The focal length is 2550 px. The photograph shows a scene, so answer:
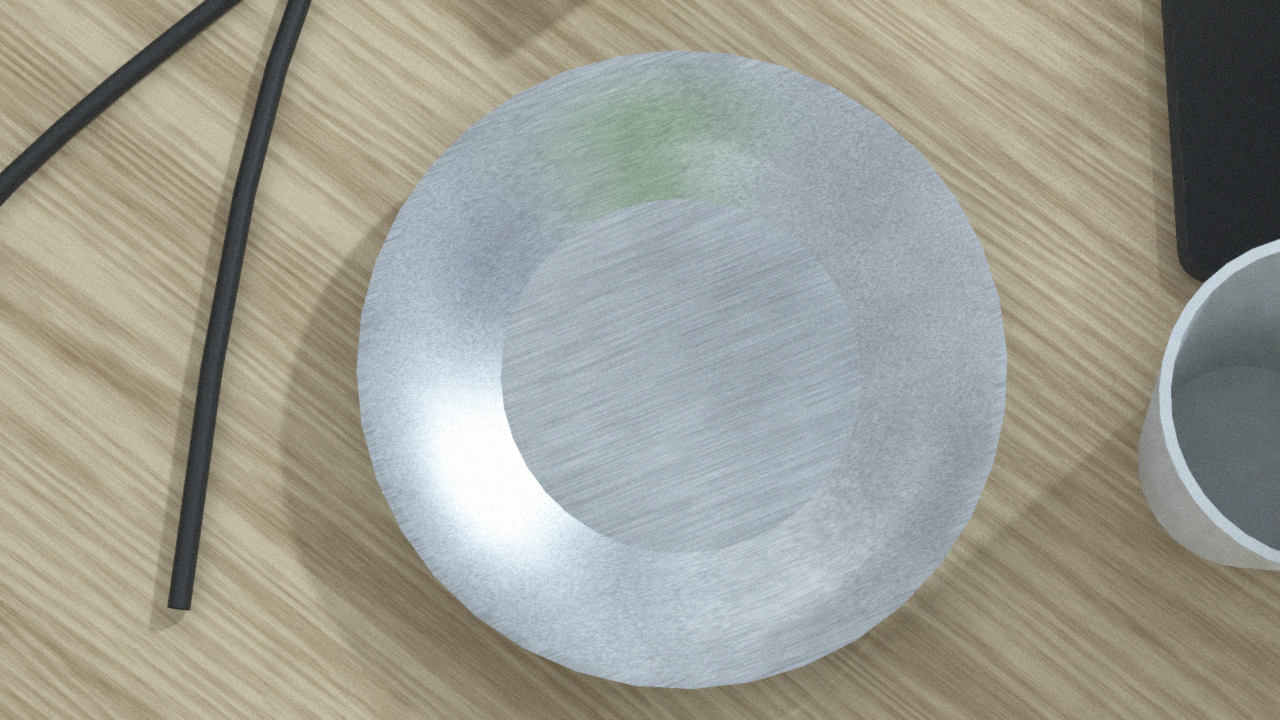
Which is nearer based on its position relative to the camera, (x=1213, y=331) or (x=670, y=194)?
(x=1213, y=331)

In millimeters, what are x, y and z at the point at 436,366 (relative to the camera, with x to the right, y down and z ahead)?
(-59, 2, 742)

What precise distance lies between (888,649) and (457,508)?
0.131 m

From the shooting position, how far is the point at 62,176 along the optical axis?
76.6 centimetres

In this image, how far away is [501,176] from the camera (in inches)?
29.53

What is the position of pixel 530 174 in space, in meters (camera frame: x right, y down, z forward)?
(-0.032, -0.055, 0.752)

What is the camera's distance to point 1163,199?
764 millimetres

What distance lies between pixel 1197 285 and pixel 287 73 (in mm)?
280

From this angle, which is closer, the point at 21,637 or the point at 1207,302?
the point at 1207,302

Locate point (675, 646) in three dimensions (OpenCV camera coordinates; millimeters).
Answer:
(10, 81, 721)

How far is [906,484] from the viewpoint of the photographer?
2.409 feet

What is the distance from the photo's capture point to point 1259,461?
0.745m

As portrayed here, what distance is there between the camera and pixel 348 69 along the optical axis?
30.42 inches

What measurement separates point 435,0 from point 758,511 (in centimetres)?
18.5

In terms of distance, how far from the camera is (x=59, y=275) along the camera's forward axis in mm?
760

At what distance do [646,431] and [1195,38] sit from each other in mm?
203

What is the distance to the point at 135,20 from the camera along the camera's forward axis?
30.54 inches

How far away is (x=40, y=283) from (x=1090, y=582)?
32.2cm

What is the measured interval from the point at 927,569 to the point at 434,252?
16.9 cm

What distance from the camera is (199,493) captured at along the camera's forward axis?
741 mm

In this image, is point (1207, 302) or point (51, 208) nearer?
point (1207, 302)
